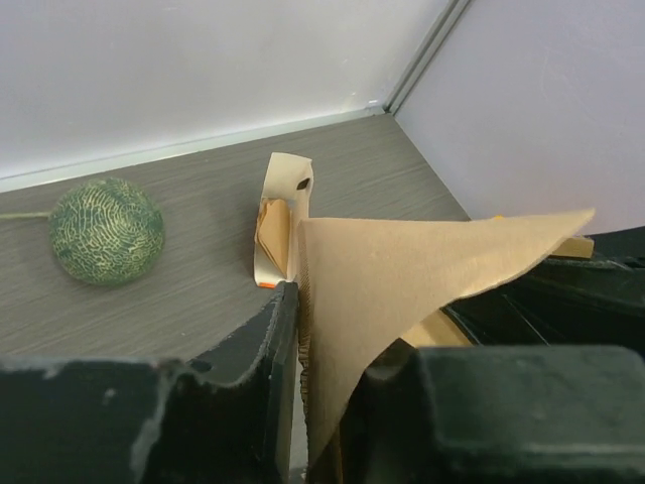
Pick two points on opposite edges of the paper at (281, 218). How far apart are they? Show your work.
Physical size ≈ 18.4 cm
Edges: (271, 286), (292, 155)
Apparent size = √((292 − 271)² + (286 − 155)²) = 133 px
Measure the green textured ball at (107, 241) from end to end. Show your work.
Physical size ≈ 11.5 cm
Edges: (107, 178), (107, 284)
Apparent size = 284 − 178 = 106 px
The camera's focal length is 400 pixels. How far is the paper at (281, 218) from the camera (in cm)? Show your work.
Depth = focal length × physical size / apparent size = 400 × 18.4 / 133 = 55.3 cm
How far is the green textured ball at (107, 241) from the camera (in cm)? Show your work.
Depth = focal length × physical size / apparent size = 400 × 11.5 / 106 = 43.4 cm
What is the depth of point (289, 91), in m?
0.683
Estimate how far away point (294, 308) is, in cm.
11.7
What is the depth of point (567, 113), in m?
0.631
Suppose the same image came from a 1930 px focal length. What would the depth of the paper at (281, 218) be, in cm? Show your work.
Depth = focal length × physical size / apparent size = 1930 × 18.4 / 133 = 267.0 cm
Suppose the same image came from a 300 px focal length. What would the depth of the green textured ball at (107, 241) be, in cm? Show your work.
Depth = focal length × physical size / apparent size = 300 × 11.5 / 106 = 32.5 cm
